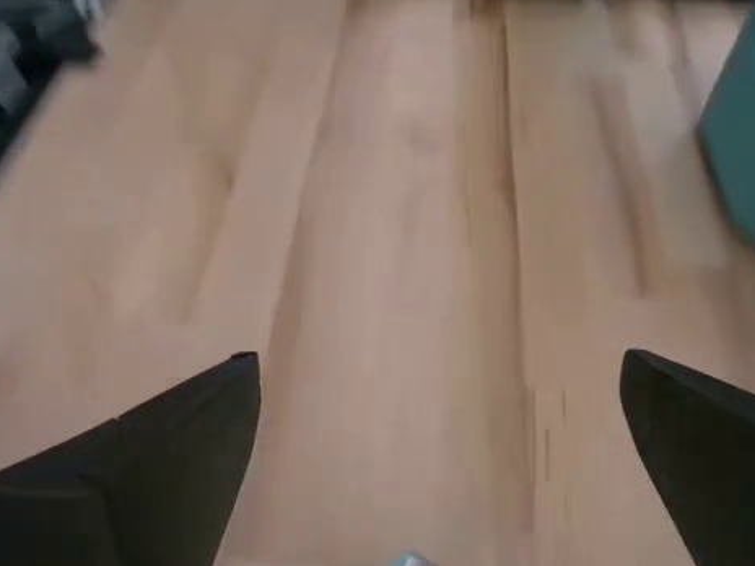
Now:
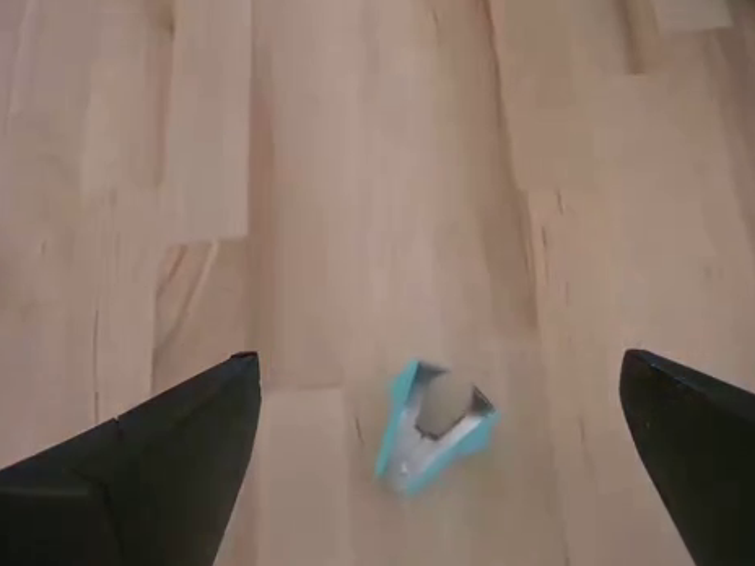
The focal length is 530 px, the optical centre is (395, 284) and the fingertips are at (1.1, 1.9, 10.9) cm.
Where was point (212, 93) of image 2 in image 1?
[253, 248]
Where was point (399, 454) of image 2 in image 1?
out of view
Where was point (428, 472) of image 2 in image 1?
out of view
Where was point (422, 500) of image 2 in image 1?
out of view
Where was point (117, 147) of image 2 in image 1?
[156, 282]
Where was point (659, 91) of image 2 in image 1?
[664, 313]
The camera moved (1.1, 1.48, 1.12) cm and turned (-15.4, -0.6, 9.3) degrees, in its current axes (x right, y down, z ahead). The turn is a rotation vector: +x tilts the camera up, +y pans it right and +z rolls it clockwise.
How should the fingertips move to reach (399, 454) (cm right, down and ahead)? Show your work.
Same point in image 1: out of view, so can't triangulate
Depth by eye: about 22.4 cm
Right of the camera = (x - centre x) * depth / focal length = (399 - 395) * 22.4 / 530 = 0.2 cm
Down from the camera = (y - centre y) * depth / focal length = (454 - 284) * 22.4 / 530 = 7.2 cm
From the fingertips = (right, down, depth) - fingertips = (0.2, 7.2, 22.4) - (1.1, 1.9, 10.9) = (-0.9, 5.3, 11.5) cm
Is that point where the fingertips would close? no
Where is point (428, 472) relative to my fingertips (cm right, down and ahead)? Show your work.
Same point in image 1: out of view, so can't triangulate
Depth by eye: about 22.1 cm
Right of the camera = (x - centre x) * depth / focal length = (428 - 395) * 22.1 / 530 = 1.4 cm
Down from the camera = (y - centre y) * depth / focal length = (472 - 284) * 22.1 / 530 = 7.8 cm
From the fingertips = (right, down, depth) - fingertips = (1.4, 7.8, 22.1) - (1.1, 1.9, 10.9) = (0.3, 5.9, 11.2) cm
Is that point where the fingertips would close? no
